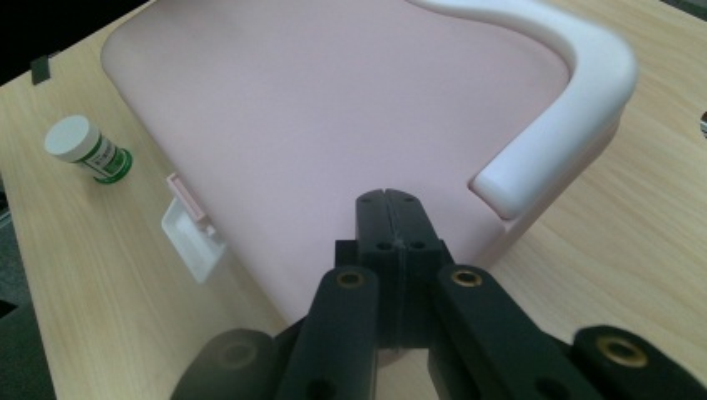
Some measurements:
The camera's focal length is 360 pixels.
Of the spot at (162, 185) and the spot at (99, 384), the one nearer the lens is the spot at (99, 384).
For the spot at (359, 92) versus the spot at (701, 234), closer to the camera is the spot at (359, 92).
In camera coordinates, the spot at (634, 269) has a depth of 24 centimeters.
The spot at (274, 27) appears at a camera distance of 18 centimeters.
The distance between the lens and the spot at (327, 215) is 12 centimeters.
